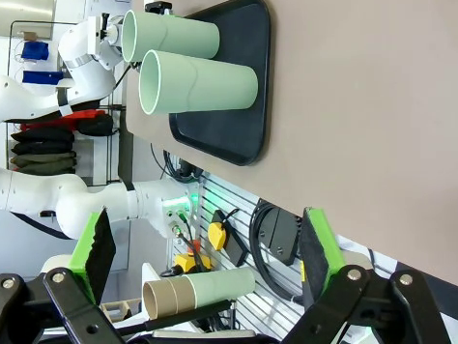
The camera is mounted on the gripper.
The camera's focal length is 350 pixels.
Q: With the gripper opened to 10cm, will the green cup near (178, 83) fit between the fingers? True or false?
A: True
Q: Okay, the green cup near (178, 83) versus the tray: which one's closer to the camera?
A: The green cup
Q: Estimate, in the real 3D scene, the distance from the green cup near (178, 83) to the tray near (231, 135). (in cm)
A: 17.0cm
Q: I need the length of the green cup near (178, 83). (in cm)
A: 17.2cm
